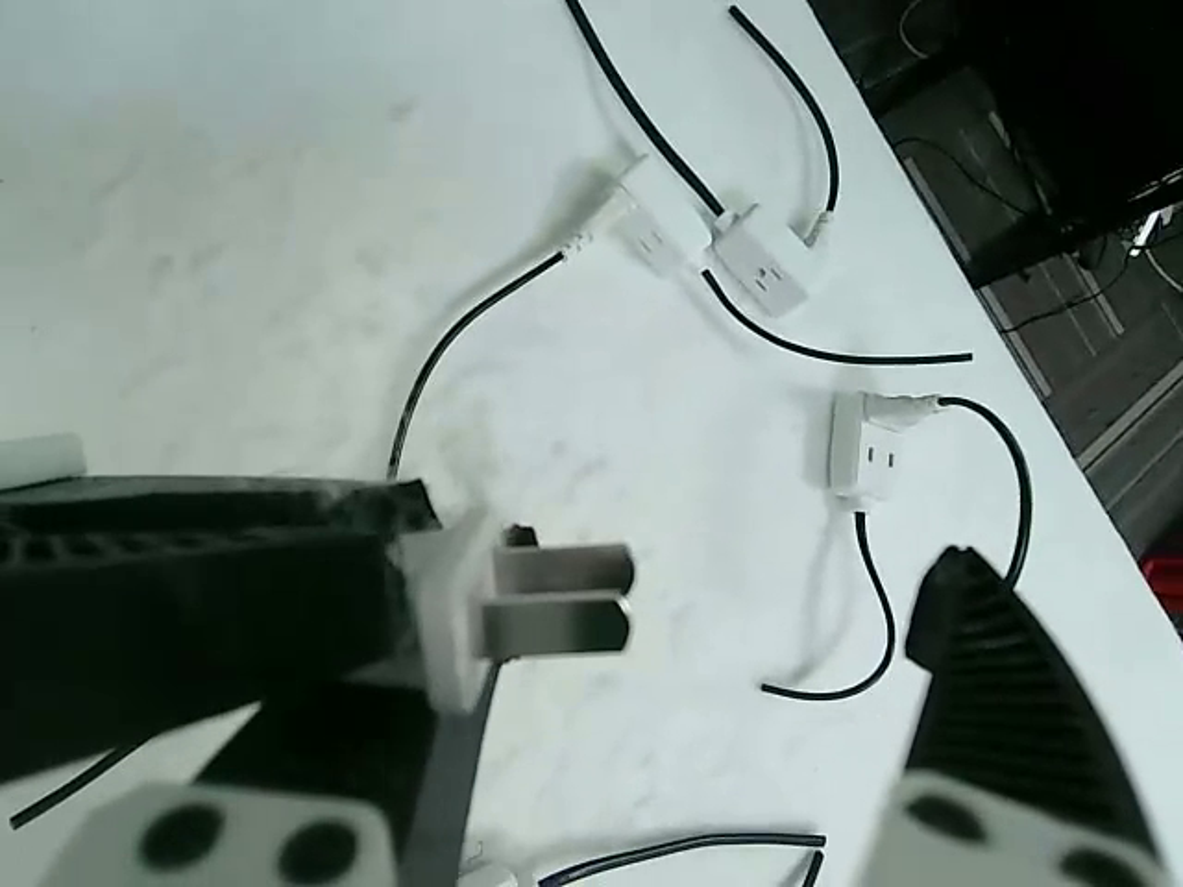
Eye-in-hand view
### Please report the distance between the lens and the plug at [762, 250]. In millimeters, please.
387 millimeters.

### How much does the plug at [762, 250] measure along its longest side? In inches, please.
2.1 inches.

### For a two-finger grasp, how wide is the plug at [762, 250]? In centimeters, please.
3.3 centimeters.

